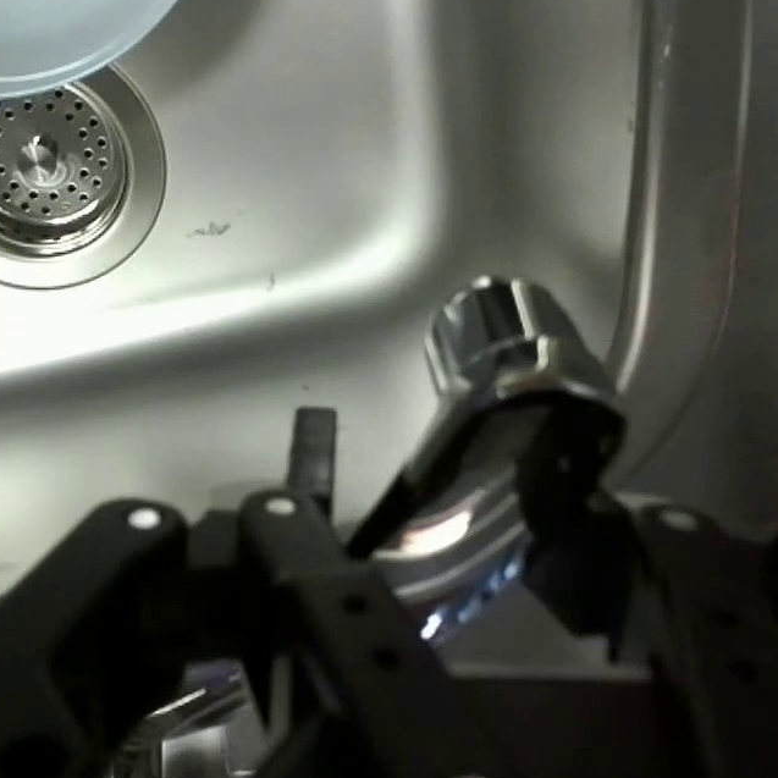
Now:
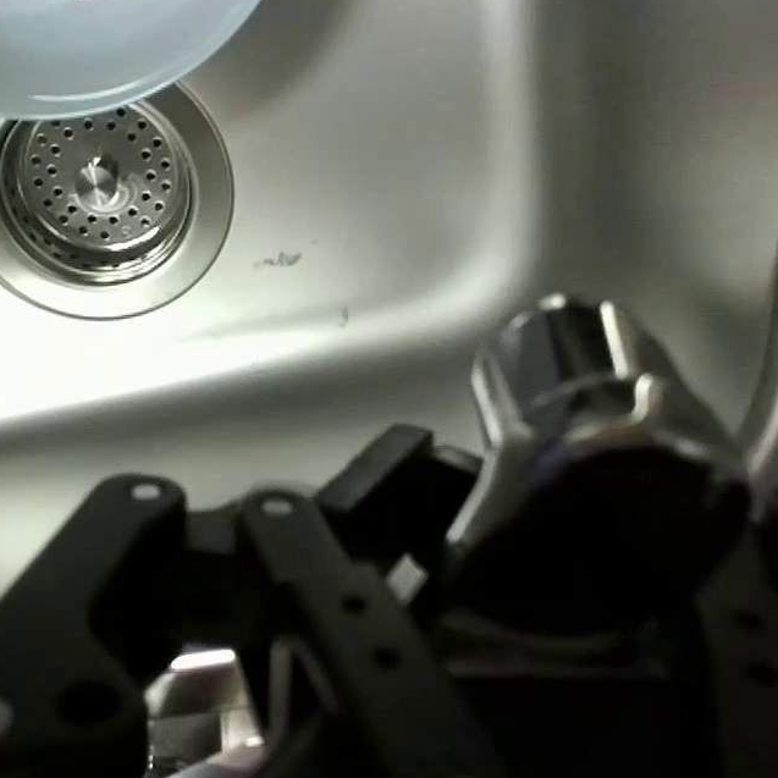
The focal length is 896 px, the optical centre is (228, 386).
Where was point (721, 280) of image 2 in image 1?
[587, 235]
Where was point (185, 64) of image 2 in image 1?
[119, 45]
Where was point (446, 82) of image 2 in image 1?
[356, 65]
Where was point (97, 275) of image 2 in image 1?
[39, 247]
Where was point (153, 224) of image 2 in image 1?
[91, 198]
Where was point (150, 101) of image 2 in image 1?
[86, 83]
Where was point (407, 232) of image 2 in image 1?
[325, 203]
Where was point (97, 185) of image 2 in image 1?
[37, 162]
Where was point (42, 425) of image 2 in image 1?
out of view
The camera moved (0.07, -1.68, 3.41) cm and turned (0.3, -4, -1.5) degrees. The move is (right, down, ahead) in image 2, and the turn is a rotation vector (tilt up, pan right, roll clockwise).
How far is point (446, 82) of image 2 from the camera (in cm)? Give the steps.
In image 1: (356, 65)
Lens distortion: small
Without the rotation = (356, 65) rotated by (-0.3, 4, 1.5) degrees = (429, 71)
Shift in x = 429 - 446 = -17 px
Pixels from centre = 429 - 228 = 201 px
Depth = (focal length · move right - pixels from centre · move ahead) / shift = (896 · 0.07 - 201 · 3.41) / (-17) = (62.72 - 685.41) / (-17) = -622.69 / (-17) = 36.6 cm
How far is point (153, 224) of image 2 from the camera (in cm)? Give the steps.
In image 1: (91, 198)
Lens distortion: small
Without the rotation = (91, 198) rotated by (-0.3, 4, 1.5) degrees = (159, 202)
Shift in y = 202 - 224 = -22 px
Pixels from centre = 202 - 386 = -184 px
Depth = (focal length · move down - pixels from centre · move ahead) / shift = (896 · (-1.68) - (-184) · 3.41) / (-22) = (-1505.28 - (-627.44)) / (-22) = -877.84 / (-22) = 39.9 cm
